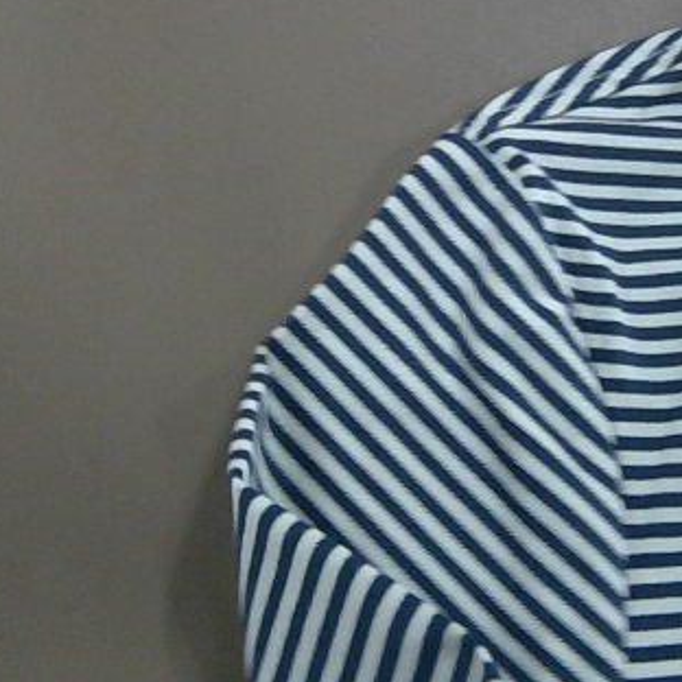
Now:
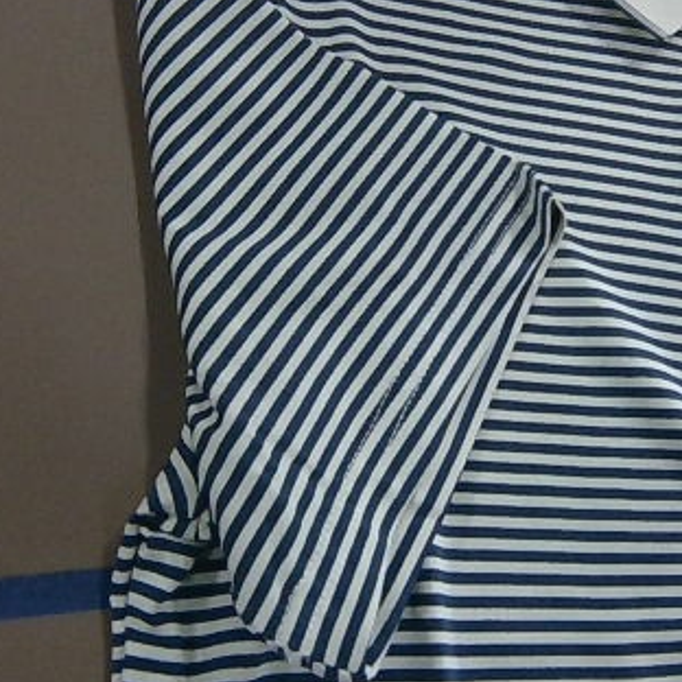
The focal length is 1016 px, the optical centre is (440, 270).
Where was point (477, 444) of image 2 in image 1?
out of view
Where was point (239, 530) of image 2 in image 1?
out of view
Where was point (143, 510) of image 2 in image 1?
out of view
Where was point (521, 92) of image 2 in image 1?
out of view
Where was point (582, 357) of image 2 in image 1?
out of view
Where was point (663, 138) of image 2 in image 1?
out of view
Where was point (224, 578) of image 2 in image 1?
out of view
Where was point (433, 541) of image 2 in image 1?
out of view
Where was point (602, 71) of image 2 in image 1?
out of view
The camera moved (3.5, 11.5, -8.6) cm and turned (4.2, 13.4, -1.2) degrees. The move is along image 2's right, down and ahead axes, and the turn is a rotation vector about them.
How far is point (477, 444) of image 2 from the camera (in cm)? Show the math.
Same point in image 1: out of view, so can't triangulate
Depth ~ 29.2 cm
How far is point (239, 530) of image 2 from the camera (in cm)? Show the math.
Same point in image 1: out of view, so can't triangulate
Depth ~ 24.5 cm
